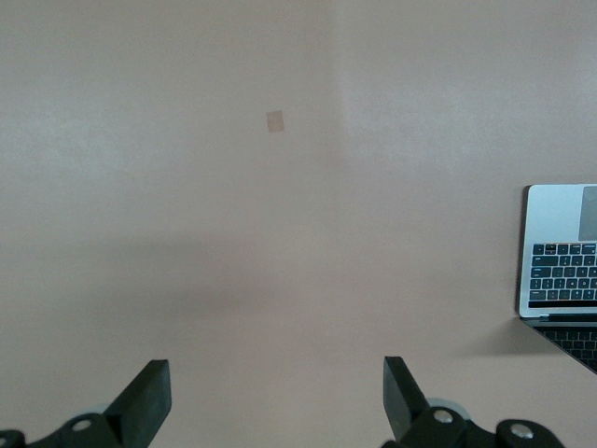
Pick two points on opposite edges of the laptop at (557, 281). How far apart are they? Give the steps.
Real size ≈ 23.4 cm
Edge pixels: (557, 185), (557, 344)
Apparent size = 344 - 185 = 159 px
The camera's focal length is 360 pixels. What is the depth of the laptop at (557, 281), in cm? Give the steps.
Distance = focal length * real size / apparent size = 360 * 23.4 / 159 = 53.0 cm
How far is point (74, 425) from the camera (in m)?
0.10
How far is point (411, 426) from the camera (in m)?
0.10
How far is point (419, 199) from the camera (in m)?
0.55
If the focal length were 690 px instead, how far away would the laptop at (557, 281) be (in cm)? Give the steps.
Distance = focal length * real size / apparent size = 690 * 23.4 / 159 = 101.5 cm
